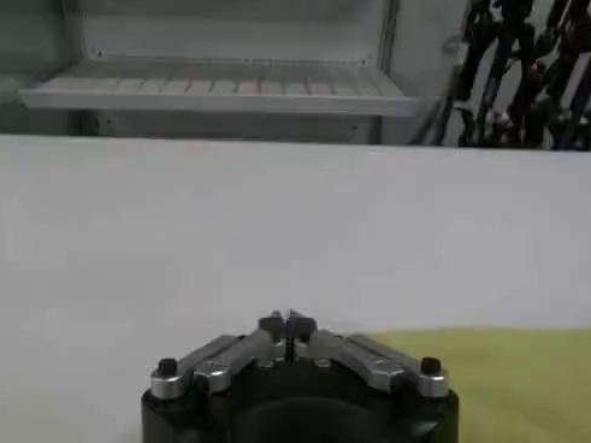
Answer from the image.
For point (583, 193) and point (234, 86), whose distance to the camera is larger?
point (234, 86)
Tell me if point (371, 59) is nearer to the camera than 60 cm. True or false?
false
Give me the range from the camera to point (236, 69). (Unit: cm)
108.9 cm
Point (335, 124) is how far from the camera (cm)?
127.1 cm
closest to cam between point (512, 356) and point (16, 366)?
point (16, 366)
